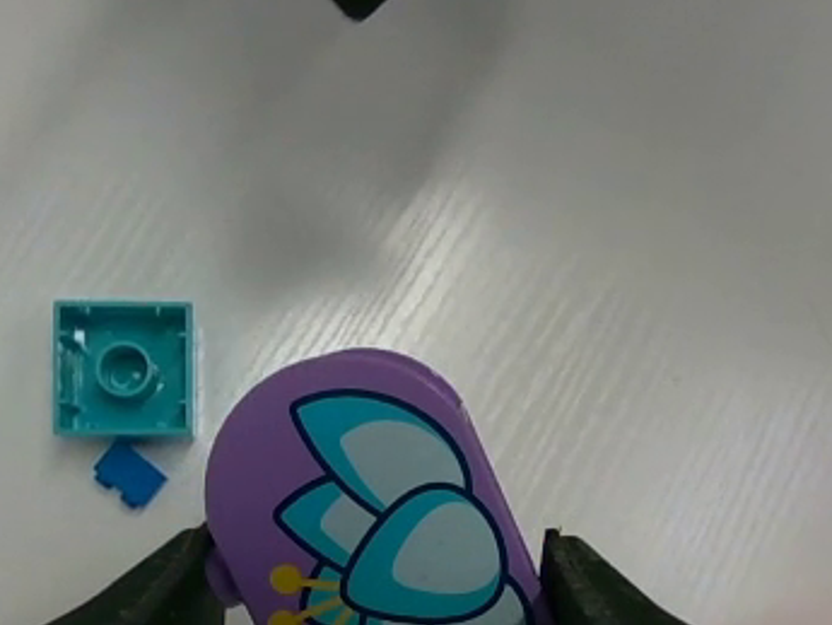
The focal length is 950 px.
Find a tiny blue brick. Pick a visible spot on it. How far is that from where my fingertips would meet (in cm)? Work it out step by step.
Where the fingertips would meet: at (383, 561), depth ≈ 14.9 cm
Tiny blue brick: at (124, 471), depth ≈ 23.7 cm
Forward = object depth − fingertip depth = 23.7 − 14.9 = 8.8 cm
Right of the fingertips ≈ -6.9 cm
Down from the fingertips ≈ -1.1 cm
Distance = √(forward² + right² + down²) = √(8.8² + (-6.9)² + (-1.1)²) = 11.2 cm
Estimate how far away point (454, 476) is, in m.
0.126
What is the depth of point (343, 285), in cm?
25.4
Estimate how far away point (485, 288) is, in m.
0.261
